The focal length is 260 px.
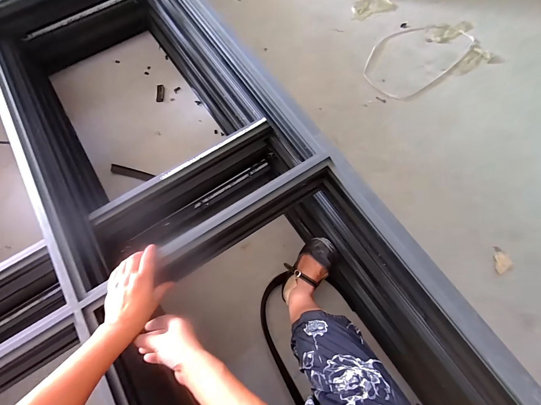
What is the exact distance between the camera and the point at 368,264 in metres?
0.626

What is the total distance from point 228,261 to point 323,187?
1.493 feet

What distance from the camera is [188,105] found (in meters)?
1.103

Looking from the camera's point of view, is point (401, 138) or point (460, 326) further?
point (401, 138)

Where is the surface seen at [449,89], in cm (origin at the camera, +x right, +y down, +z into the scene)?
(70.5, -44.7, 102.3)

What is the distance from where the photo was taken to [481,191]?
0.972 meters

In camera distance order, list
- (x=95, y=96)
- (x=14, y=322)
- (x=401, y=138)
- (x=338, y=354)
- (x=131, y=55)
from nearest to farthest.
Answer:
(x=338, y=354) → (x=14, y=322) → (x=401, y=138) → (x=95, y=96) → (x=131, y=55)

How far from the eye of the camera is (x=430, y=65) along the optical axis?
116.8cm

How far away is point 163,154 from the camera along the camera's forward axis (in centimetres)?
102.7

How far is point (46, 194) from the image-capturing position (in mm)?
563

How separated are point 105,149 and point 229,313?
0.790 m

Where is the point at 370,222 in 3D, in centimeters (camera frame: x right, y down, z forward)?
(20.9, 4.2, 54.3)

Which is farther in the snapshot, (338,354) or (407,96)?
(407,96)

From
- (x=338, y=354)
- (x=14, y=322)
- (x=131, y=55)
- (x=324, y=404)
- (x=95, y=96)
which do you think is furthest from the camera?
(x=131, y=55)

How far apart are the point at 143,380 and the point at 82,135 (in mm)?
957

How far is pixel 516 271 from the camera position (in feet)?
3.399

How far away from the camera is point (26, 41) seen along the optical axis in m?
1.039

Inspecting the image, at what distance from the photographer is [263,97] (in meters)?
0.679

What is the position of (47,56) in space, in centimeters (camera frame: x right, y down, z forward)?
(-96.1, -62.9, 111.4)

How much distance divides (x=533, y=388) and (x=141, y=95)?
4.620 ft

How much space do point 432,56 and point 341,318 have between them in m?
1.270

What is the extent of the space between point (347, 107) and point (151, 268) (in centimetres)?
96.9

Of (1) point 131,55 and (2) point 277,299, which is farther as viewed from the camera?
(1) point 131,55
